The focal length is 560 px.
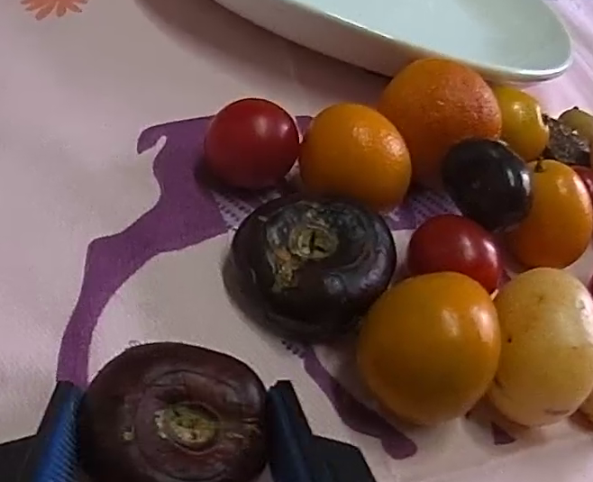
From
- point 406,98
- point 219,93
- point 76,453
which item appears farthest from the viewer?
point 219,93

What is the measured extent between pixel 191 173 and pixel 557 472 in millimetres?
149

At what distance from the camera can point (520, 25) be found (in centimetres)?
31.4

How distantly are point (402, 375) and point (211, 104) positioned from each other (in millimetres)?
124

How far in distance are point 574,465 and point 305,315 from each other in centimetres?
10.0

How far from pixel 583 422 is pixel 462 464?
54 mm

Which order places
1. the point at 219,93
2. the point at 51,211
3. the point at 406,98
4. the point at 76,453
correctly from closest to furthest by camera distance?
the point at 76,453 < the point at 51,211 < the point at 406,98 < the point at 219,93

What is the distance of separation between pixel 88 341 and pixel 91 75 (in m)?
0.11

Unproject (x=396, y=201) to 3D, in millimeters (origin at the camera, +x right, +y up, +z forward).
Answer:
(32, 12, 173)

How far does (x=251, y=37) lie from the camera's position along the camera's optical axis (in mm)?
239

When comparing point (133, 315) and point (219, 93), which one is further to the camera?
point (219, 93)

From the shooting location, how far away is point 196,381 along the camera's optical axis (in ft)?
0.35

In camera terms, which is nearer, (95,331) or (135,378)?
(135,378)

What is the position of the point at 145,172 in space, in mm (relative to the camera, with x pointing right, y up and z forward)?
(-48, 22, 171)

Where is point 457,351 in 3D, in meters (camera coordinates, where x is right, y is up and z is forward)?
(0.038, -0.025, 0.124)

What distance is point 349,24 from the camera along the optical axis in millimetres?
194

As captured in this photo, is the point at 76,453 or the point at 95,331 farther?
the point at 95,331

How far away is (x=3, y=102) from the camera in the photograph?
174 millimetres

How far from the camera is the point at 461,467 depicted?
5.40 inches

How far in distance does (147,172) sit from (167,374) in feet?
0.28

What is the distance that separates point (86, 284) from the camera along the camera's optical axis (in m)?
0.14

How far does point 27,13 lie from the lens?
21.2cm

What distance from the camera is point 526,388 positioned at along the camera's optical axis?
131mm
